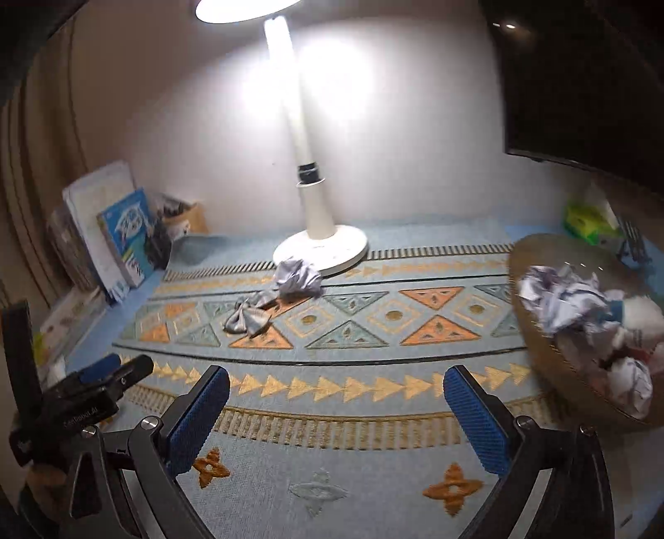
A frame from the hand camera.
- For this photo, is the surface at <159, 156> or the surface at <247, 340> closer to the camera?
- the surface at <247, 340>
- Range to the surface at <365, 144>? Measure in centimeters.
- roughly 39.0 centimeters
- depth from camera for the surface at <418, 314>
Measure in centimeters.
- roughly 27.8 centimeters
